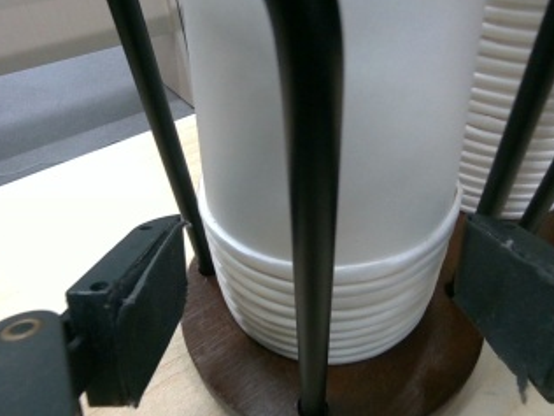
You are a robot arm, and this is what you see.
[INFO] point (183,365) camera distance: 13 centimetres
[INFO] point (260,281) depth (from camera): 8 centimetres
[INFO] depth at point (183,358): 13 centimetres
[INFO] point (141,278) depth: 7 centimetres
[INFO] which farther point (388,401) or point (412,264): point (388,401)
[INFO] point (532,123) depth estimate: 7 centimetres
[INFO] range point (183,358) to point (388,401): 7 centimetres
